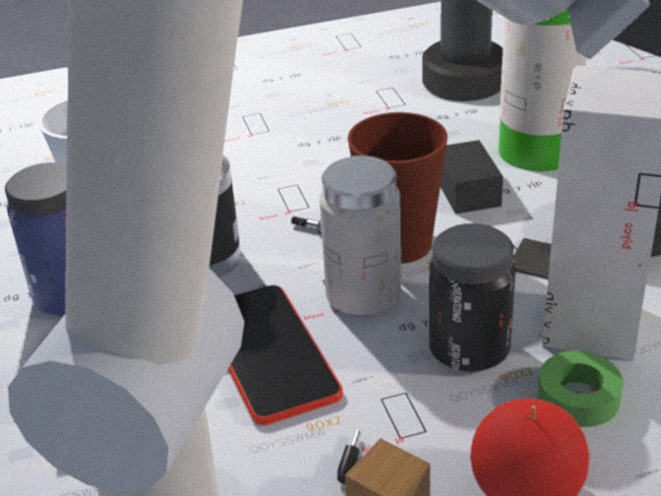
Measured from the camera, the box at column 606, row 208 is 28.6 in away.
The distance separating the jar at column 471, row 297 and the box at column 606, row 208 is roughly 4.4 in.
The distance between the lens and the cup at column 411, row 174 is 33.2 in.
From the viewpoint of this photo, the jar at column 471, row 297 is 29.4 in away.
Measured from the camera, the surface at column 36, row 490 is 28.4 in away.
